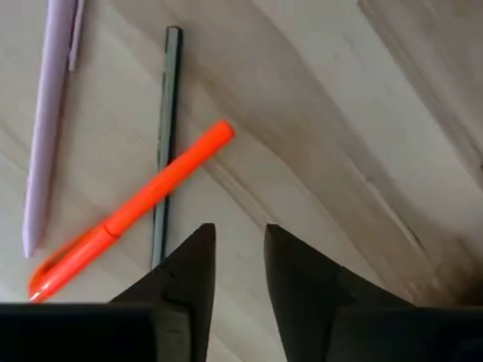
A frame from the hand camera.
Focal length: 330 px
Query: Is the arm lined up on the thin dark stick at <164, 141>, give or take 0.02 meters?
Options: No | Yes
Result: No
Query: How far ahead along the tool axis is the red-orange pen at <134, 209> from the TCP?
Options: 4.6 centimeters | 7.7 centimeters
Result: 4.6 centimeters
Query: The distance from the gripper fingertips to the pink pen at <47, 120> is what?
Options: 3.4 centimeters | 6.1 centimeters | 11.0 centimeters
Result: 11.0 centimeters
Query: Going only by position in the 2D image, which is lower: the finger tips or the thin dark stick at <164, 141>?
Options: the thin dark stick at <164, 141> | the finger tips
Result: the finger tips
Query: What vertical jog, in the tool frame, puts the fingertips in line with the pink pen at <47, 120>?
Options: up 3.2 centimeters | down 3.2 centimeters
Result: up 3.2 centimeters
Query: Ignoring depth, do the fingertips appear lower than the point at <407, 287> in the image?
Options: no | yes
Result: no
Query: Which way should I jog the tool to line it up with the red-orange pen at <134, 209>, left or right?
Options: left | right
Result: left
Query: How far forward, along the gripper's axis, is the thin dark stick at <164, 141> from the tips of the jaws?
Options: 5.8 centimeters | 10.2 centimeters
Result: 5.8 centimeters
